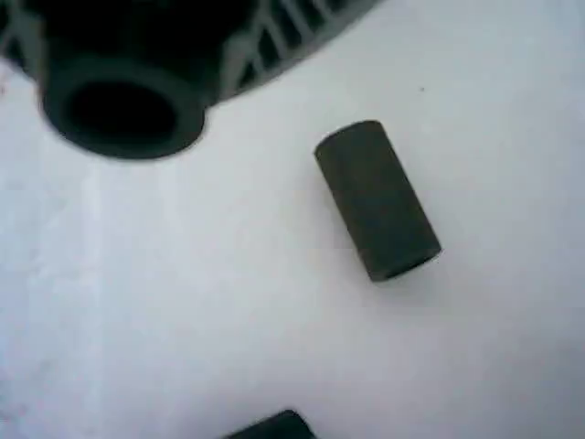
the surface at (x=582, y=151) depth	206 millimetres
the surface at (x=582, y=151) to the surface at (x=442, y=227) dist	75 millimetres
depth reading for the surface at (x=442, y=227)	226 millimetres
